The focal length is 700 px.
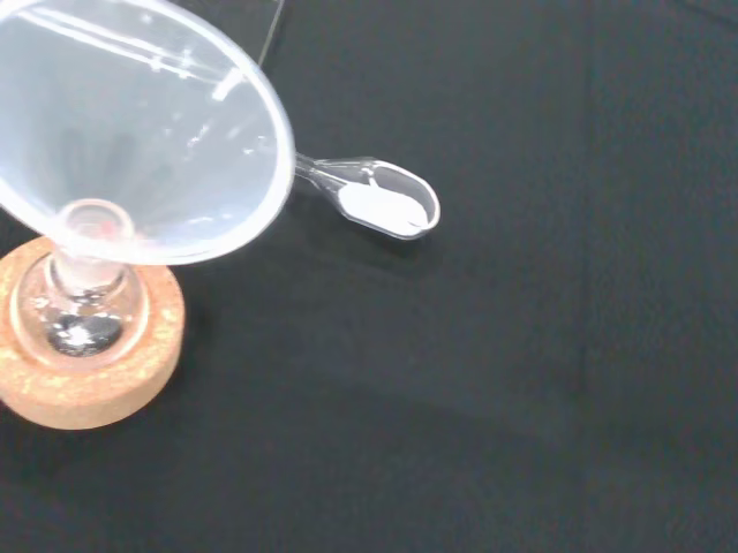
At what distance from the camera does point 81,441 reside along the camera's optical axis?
11.36 inches

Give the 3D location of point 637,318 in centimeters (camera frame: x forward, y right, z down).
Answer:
(40.6, 15.1, 2.3)

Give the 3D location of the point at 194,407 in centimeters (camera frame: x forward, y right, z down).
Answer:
(30.8, -7.8, 5.7)

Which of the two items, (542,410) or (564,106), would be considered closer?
(542,410)

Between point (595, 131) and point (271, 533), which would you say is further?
point (595, 131)

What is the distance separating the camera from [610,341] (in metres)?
0.392

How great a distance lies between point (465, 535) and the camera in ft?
1.035

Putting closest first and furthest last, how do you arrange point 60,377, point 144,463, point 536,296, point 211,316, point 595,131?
point 60,377, point 144,463, point 211,316, point 536,296, point 595,131

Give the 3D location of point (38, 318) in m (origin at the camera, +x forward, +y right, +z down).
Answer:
(0.272, -0.128, 0.016)

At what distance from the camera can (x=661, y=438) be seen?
37.1 centimetres

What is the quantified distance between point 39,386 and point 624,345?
0.963ft

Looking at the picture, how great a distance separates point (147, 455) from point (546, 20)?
410 mm

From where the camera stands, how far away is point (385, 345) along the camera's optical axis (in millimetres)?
350

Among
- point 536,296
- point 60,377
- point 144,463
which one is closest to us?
point 60,377

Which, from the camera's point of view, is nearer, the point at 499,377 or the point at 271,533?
the point at 271,533

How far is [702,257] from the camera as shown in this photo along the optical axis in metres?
0.446

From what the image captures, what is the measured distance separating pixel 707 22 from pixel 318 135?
1.235 ft

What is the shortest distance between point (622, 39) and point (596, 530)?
0.369m

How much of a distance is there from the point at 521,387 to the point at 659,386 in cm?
8.4

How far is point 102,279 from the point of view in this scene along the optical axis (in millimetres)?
263

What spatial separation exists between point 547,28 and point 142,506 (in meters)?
0.419

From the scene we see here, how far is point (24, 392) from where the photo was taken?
26.3 cm

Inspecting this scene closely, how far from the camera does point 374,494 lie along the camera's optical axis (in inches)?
12.30
